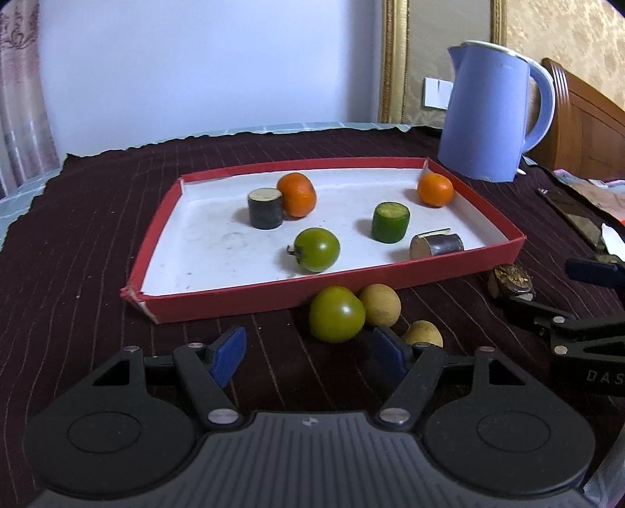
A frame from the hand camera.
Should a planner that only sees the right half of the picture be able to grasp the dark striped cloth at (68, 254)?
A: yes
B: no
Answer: B
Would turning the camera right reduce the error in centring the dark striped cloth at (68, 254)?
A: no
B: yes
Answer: A
